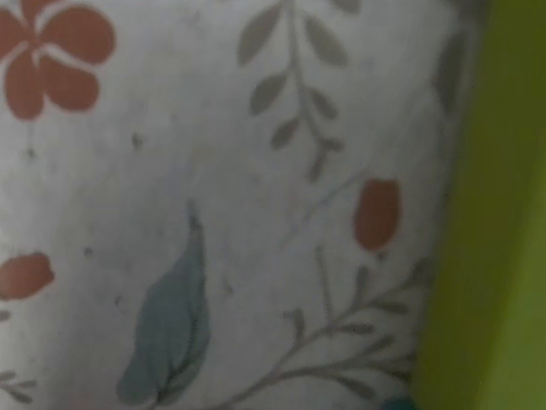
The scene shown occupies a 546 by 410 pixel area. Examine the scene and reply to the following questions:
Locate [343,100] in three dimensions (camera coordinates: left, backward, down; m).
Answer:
(-0.007, -0.071, -0.011)

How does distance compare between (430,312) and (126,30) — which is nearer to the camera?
(126,30)

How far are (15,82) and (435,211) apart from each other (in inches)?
2.22

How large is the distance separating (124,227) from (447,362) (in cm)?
4.6

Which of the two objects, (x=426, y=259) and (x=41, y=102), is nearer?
(x=41, y=102)

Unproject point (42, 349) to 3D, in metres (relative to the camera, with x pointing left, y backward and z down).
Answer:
(0.034, -0.070, 0.020)

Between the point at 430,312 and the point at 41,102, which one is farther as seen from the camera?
the point at 430,312

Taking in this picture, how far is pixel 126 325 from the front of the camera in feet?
0.238

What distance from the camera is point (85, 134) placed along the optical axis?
0.207 ft

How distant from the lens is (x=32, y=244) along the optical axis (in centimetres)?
6.5

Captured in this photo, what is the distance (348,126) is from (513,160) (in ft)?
0.056

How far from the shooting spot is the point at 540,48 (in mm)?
63

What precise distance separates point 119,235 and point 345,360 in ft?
0.127

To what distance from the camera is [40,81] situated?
60mm

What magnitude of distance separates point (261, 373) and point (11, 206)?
1.75 inches

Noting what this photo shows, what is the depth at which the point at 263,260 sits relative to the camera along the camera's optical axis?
0.075 meters

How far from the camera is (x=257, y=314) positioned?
77 millimetres

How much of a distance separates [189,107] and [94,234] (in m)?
0.020

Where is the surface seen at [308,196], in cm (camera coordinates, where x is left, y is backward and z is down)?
(-0.4, -7.4, -0.1)

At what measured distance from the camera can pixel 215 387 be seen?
7.9 cm

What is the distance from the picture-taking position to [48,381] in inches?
2.84
